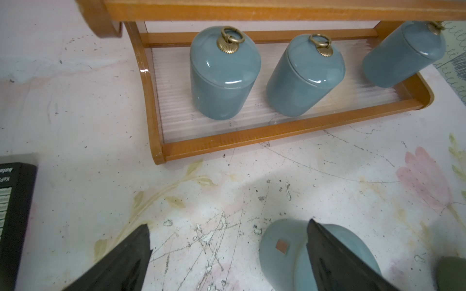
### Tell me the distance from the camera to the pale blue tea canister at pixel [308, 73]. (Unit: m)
Approximately 0.183 meters.

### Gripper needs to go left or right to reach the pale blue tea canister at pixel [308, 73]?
Right.

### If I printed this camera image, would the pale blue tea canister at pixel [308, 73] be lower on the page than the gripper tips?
No.

